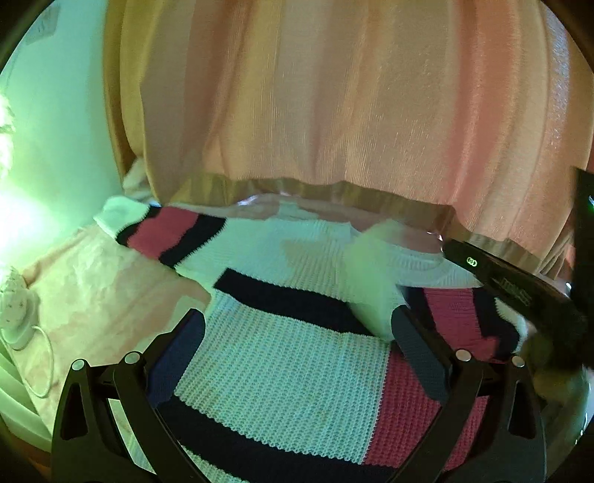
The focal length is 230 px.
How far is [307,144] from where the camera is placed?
36.4 cm

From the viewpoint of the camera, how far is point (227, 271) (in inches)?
12.36

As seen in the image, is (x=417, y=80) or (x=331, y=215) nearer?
(x=417, y=80)

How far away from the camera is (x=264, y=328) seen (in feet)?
0.822

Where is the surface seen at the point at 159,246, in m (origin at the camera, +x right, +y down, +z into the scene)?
(-0.233, 0.005, 0.343)

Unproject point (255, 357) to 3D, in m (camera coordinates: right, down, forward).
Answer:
(-0.043, 0.123, 0.221)

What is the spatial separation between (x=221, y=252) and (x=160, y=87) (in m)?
0.293

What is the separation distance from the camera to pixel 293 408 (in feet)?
0.586

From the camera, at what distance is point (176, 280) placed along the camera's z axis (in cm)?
29.9

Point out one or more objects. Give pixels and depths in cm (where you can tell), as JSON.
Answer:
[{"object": "looped cord", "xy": [52, 358]}, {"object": "pale pink cloth", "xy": [100, 289]}, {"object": "pink-orange curtain", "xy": [334, 112], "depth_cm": 32.3}, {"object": "knitted sweater", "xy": [281, 364], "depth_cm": 21.7}, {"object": "white sleeve cuff", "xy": [371, 289], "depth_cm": 30.9}]

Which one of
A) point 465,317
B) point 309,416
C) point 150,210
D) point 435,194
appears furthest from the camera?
point 150,210

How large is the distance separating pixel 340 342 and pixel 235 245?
0.729 feet

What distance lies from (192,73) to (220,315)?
37.2 centimetres

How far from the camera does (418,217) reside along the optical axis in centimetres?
40.8

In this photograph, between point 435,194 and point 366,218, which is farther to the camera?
point 366,218

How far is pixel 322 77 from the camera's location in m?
0.286

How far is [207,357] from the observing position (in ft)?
0.699

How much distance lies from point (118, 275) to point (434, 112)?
574 millimetres
